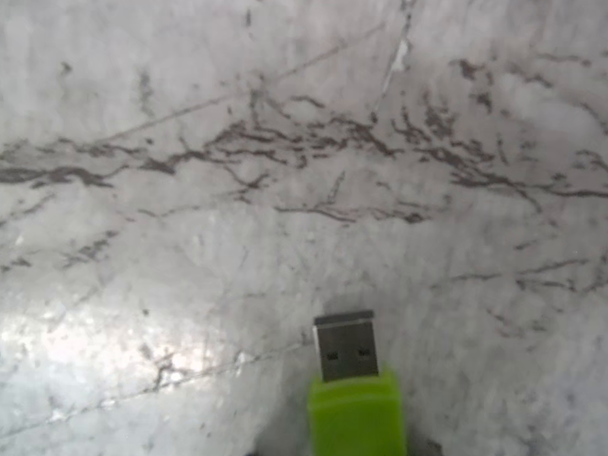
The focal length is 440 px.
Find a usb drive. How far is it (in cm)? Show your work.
Pixel: (352, 402)
Opposite edges: (313, 449), (405, 436)
Size in the image = sqrt((405 - 313)^2 + (449 - 436)^2) = 93 px
Actual size: about 1.8 cm
Distance = focal length * actual size / size in the image = 440 * 1.8 / 93 = 8.5 cm
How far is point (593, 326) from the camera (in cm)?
9.3
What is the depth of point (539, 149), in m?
0.09
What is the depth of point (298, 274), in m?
0.09
